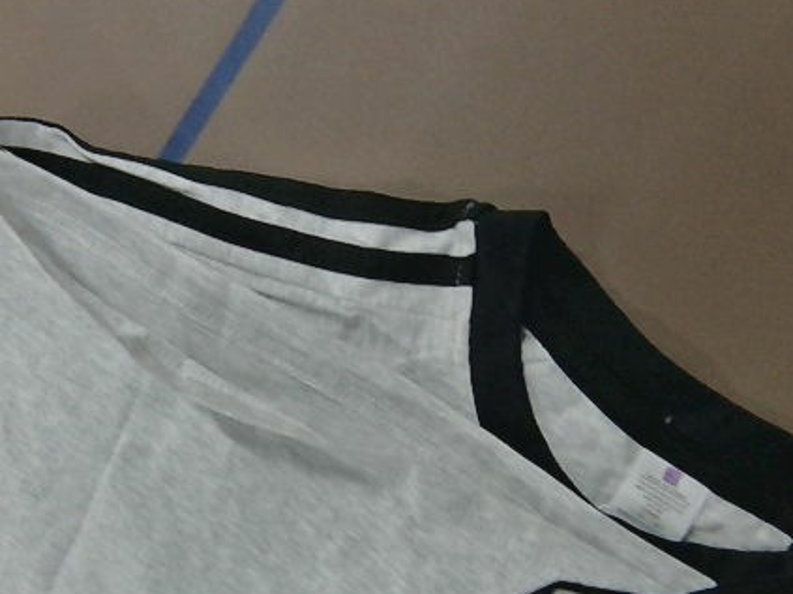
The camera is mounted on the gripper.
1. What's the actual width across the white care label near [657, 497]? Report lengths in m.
Approximately 0.026 metres
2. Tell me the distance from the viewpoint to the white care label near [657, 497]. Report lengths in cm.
Approximately 29.5 centimetres
